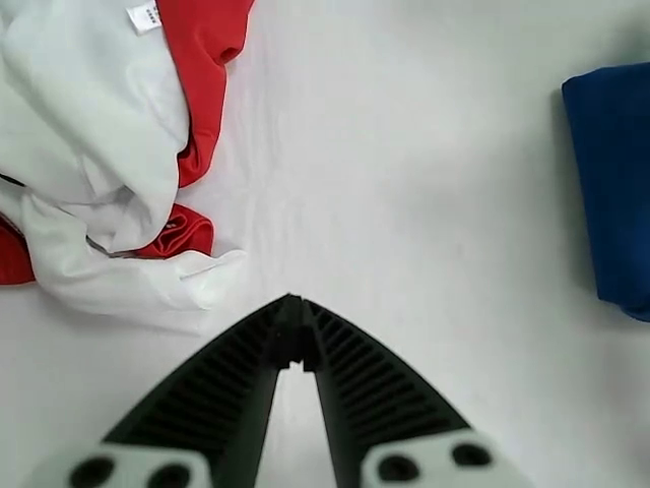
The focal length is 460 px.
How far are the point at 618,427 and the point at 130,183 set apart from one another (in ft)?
0.993

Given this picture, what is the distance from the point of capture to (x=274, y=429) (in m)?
0.288

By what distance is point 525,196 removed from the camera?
265 mm

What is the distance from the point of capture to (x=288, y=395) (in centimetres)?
28.5

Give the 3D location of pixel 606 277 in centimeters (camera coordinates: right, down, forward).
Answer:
(15.2, 1.8, 24.8)

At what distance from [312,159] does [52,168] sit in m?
0.138

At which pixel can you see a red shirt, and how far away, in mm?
(208, 61), 245 mm

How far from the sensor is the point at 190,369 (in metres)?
0.099

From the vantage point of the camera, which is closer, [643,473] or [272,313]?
[272,313]

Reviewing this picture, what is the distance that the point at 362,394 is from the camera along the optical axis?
0.093m

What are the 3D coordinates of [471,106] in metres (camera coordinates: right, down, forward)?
(0.085, -0.079, 0.266)

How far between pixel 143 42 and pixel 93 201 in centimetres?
8.8

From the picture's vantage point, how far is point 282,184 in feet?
0.917

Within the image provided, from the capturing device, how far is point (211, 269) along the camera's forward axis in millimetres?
264

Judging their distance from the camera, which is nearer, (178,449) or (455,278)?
(178,449)

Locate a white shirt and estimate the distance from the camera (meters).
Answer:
(91,122), 0.226 meters

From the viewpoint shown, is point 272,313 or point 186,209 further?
point 186,209

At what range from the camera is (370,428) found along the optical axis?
8.4 cm

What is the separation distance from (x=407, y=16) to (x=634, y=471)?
296mm
